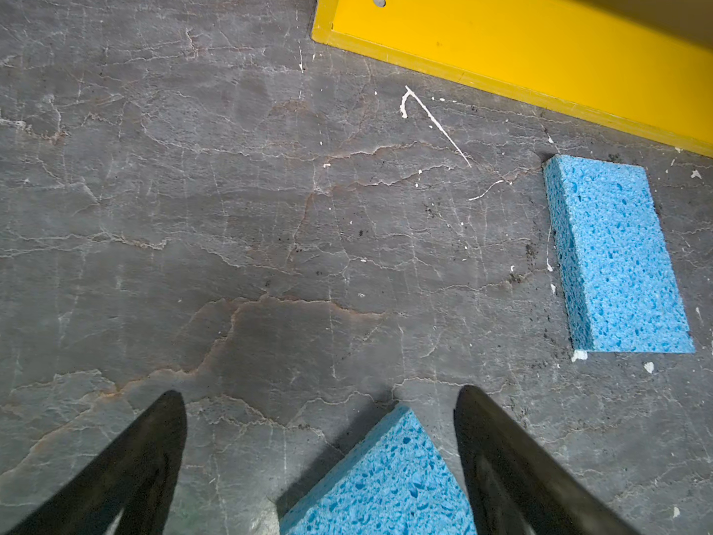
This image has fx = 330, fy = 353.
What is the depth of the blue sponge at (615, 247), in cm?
20.3
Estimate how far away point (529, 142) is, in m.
0.246
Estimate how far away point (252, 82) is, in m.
0.213
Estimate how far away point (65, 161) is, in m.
0.177
